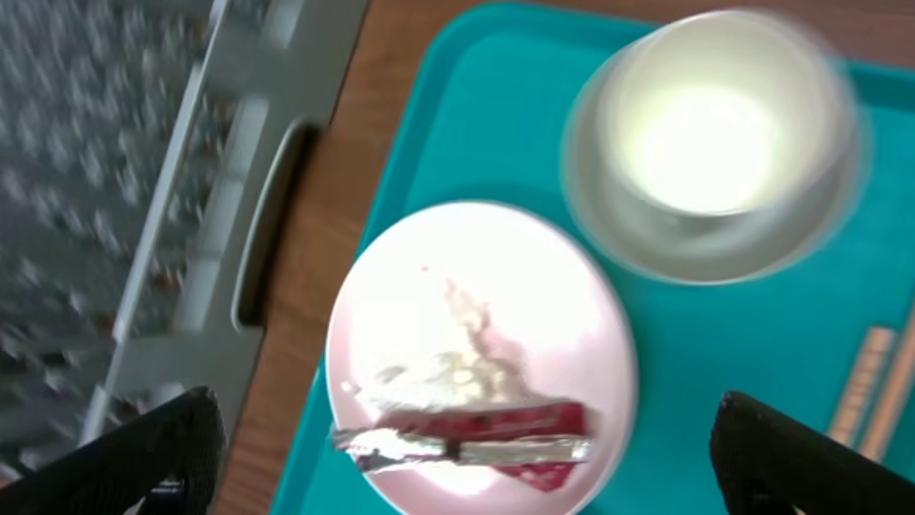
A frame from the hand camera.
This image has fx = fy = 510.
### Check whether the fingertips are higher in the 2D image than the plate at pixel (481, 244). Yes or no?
no

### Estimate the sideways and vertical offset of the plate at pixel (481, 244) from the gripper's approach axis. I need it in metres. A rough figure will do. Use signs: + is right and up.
0.01, -0.06

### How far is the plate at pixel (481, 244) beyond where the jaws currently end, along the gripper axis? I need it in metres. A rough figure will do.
0.20

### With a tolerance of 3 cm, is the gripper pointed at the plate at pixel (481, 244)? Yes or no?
no

